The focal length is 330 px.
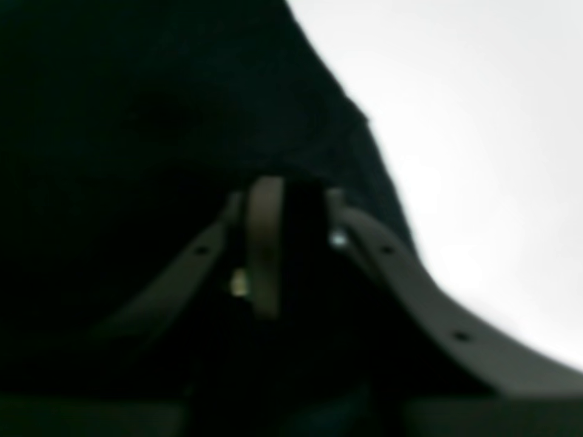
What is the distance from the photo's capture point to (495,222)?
0.112 m

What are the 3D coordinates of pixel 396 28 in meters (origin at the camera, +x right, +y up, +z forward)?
(0.040, 0.072, 0.126)

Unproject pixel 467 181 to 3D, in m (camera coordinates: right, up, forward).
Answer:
(0.062, 0.013, 0.115)

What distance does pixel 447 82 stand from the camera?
12.0 cm

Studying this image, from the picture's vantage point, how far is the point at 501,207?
0.112 m

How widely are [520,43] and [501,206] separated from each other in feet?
0.193

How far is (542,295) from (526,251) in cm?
1.5

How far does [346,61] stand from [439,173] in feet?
0.182

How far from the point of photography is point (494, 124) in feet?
0.378

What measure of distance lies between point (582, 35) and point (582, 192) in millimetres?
55

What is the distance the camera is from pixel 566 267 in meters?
0.107

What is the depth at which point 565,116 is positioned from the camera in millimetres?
111

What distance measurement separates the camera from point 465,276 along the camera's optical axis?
113 millimetres

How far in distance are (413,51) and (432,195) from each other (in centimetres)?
5.5

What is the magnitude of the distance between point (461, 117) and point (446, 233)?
4.2 cm

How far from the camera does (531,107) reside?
0.113 metres

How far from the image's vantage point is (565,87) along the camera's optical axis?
112mm

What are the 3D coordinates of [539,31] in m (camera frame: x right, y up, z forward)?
(0.087, 0.066, 0.115)
